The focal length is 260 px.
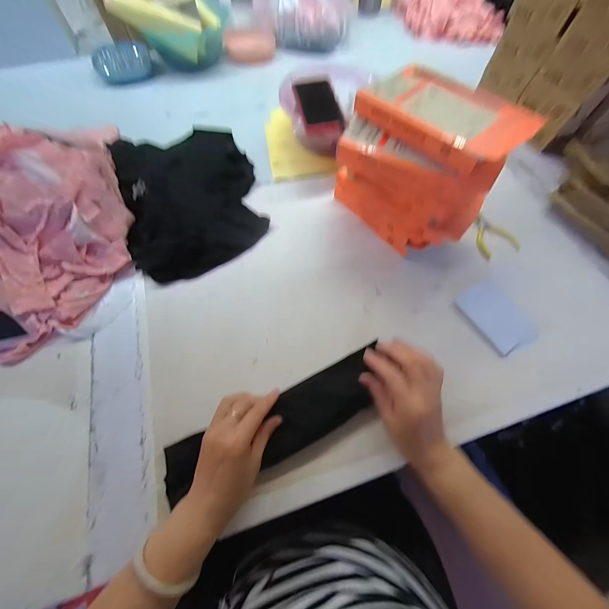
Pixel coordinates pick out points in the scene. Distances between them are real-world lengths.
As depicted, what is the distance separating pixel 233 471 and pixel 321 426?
12.5 cm

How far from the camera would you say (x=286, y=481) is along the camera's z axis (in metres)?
0.326

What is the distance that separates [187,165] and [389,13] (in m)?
1.026

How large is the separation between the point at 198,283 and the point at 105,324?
6.05 inches

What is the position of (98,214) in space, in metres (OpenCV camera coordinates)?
(-0.339, -0.149, 0.432)

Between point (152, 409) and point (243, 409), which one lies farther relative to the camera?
point (152, 409)

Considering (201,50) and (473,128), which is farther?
(201,50)

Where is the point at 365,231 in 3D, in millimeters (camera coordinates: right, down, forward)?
(118, -139, 503)

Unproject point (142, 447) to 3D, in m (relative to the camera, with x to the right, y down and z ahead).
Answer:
(-0.213, 0.189, 0.345)

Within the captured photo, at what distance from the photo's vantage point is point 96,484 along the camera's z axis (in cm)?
32.2

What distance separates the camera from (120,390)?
0.375m

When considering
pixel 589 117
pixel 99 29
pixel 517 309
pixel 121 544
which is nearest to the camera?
pixel 121 544

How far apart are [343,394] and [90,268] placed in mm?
450

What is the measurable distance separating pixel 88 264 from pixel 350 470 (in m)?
0.507

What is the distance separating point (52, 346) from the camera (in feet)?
1.290

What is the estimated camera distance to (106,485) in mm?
322

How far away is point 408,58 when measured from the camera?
0.882m

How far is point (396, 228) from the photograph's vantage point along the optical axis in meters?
0.454

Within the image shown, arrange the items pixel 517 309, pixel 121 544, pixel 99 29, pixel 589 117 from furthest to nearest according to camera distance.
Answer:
pixel 99 29 > pixel 589 117 > pixel 517 309 > pixel 121 544

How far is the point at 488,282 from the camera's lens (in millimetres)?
455

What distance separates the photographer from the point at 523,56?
574 mm

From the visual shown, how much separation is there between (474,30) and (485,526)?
1285mm

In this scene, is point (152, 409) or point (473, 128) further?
point (152, 409)
